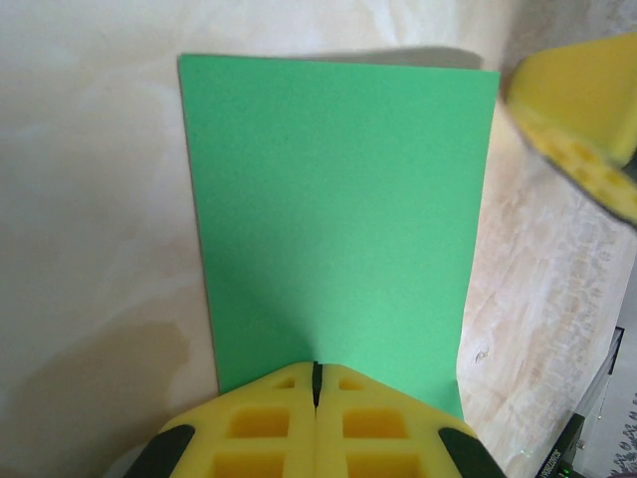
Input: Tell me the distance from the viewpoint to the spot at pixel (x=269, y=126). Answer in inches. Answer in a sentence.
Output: The depth is 2.4 in.
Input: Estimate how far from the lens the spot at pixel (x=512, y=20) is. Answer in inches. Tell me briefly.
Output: Roughly 4.2 in from the viewpoint.
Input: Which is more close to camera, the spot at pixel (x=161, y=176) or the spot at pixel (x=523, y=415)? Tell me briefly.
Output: Looks like the spot at pixel (x=161, y=176).
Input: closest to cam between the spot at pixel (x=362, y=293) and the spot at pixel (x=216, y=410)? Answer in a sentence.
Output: That's the spot at pixel (x=216, y=410).
